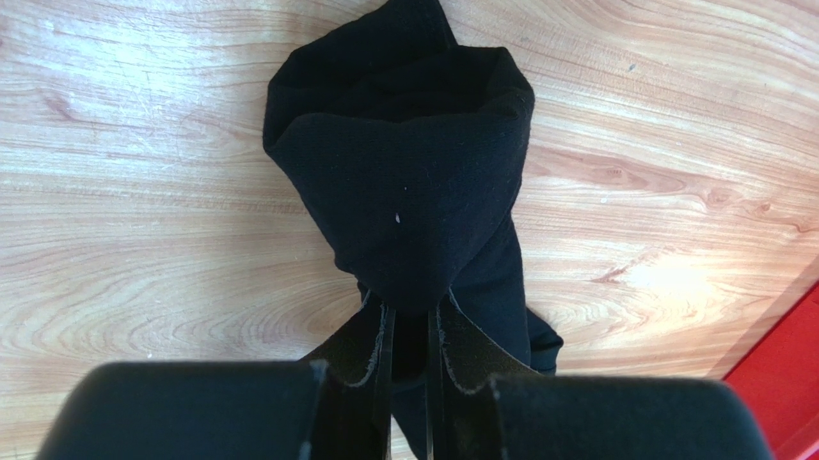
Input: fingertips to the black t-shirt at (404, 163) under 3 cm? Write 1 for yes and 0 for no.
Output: 0
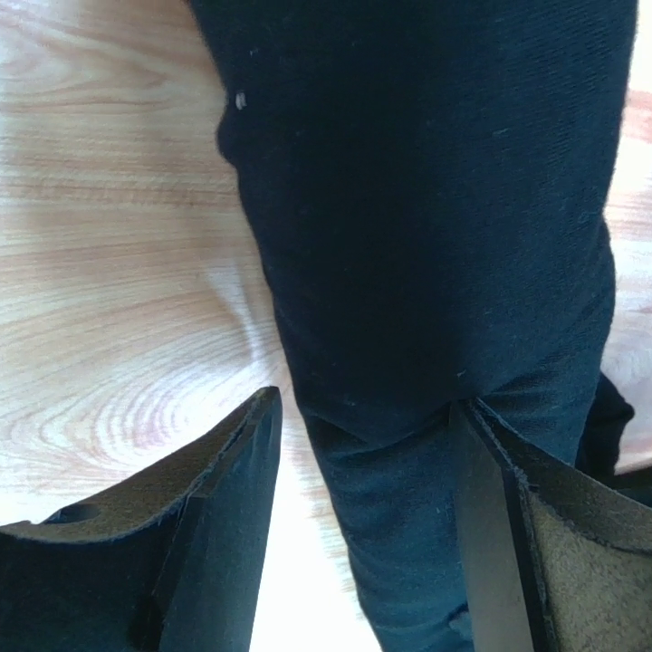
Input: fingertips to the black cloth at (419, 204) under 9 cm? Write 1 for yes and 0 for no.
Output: 1
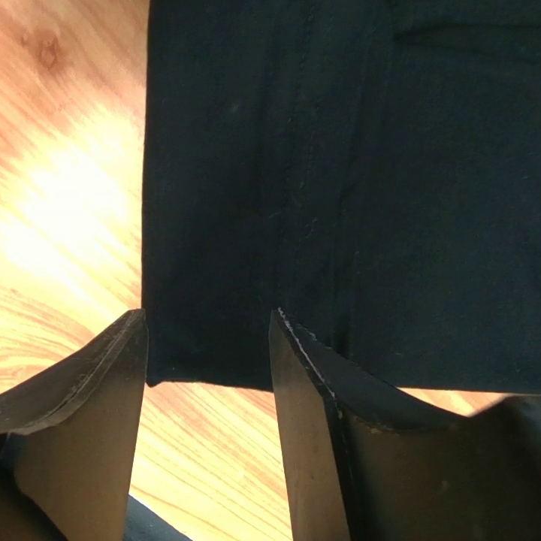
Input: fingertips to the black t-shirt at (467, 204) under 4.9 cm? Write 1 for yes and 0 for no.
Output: 0
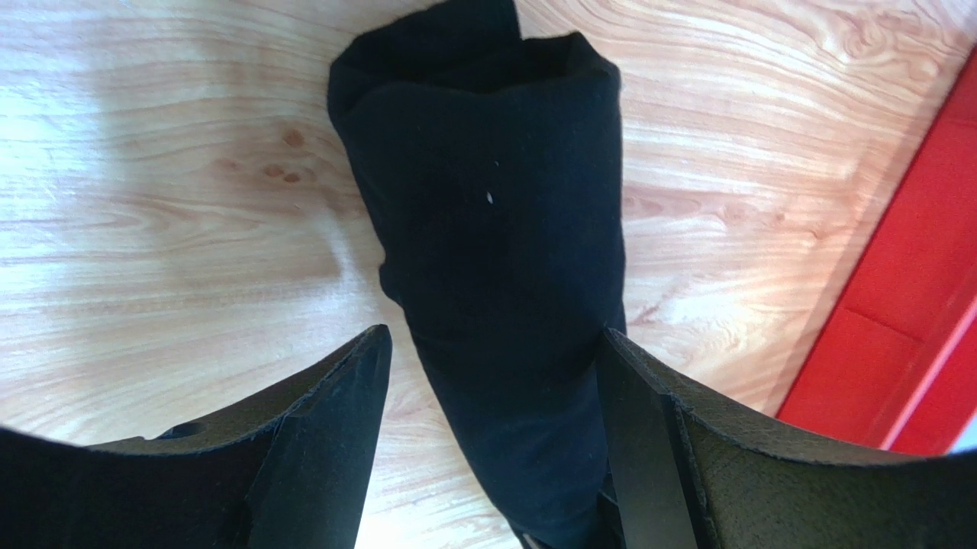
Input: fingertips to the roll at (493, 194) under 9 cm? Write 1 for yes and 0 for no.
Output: 1
